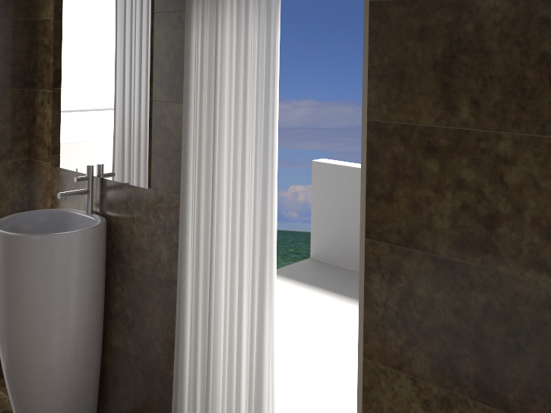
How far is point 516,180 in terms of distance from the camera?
1.70 m

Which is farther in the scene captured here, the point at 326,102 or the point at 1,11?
the point at 326,102

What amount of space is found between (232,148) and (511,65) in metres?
1.04

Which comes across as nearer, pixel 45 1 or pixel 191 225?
pixel 191 225

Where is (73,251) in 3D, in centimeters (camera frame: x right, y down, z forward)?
(-80, 17, 270)

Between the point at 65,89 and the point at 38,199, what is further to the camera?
the point at 38,199

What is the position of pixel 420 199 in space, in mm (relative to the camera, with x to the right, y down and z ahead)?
(408, -23, 1898)

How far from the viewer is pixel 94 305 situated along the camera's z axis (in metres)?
2.86

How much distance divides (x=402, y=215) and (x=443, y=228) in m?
0.13

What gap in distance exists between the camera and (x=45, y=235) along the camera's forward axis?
264 cm

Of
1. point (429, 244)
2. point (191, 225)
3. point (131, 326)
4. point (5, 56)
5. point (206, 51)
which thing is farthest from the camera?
point (5, 56)

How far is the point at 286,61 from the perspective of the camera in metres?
16.4

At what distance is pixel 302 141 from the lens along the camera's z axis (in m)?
16.8

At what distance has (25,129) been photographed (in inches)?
132

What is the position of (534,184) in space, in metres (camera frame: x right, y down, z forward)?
(0.64, -0.06, 1.67)

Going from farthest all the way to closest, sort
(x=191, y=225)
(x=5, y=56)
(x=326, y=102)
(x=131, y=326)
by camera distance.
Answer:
(x=326, y=102) → (x=5, y=56) → (x=131, y=326) → (x=191, y=225)

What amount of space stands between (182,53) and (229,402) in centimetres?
126

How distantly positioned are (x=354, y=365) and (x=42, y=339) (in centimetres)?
173

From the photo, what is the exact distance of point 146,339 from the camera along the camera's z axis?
9.41 feet

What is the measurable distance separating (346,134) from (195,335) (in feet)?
47.0

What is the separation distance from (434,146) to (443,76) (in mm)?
198

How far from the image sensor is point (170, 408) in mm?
2812

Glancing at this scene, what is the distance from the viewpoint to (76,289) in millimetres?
2754
